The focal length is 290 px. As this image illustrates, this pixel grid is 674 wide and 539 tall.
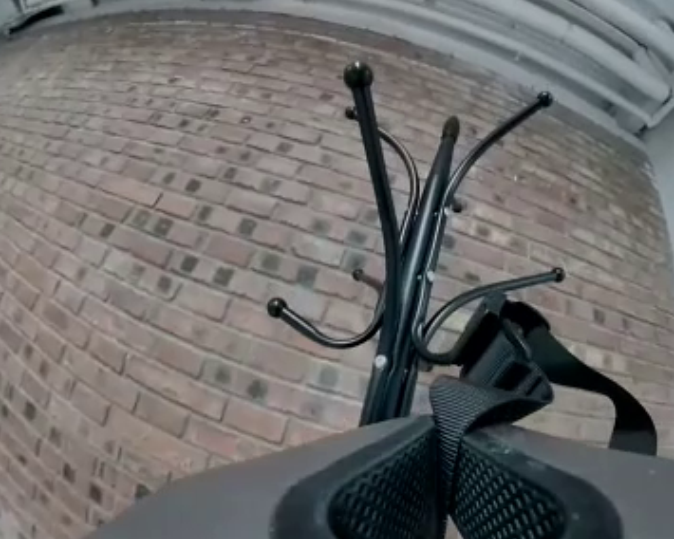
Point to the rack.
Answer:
(399, 272)

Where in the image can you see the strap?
(439, 462)

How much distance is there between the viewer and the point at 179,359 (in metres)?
0.550

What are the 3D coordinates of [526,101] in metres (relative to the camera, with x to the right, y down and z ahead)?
(0.680, -0.675, 0.850)

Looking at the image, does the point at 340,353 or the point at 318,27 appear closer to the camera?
the point at 340,353

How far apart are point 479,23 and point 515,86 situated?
28.9 cm

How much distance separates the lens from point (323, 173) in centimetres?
69.7

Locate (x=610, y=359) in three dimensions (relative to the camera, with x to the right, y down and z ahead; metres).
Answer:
(0.654, 0.231, 0.473)

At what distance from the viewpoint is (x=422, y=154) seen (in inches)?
28.35

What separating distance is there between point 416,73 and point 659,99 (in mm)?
967

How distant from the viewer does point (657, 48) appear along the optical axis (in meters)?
0.420

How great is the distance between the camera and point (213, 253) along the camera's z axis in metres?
0.629

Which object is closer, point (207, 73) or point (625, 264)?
point (625, 264)

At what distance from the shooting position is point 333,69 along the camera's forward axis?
0.880m

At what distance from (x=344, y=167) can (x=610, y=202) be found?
87.6 centimetres

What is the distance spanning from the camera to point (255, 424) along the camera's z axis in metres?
0.499

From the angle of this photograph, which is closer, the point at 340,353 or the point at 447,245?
the point at 340,353

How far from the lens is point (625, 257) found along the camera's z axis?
1.895 feet

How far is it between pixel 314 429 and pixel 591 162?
1.188 metres
